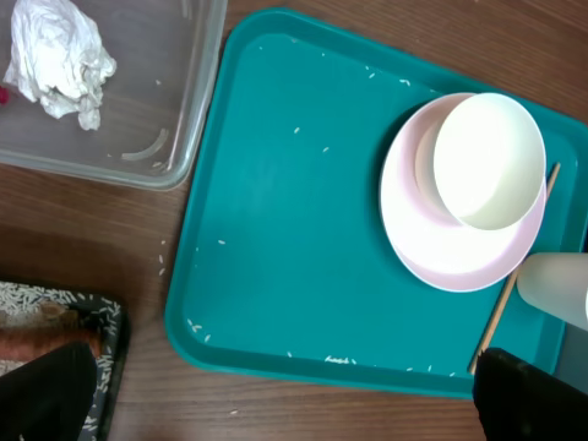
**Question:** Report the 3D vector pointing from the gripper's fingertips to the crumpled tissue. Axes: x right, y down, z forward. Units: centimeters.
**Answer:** [-14.6, -14.1, 16.0]

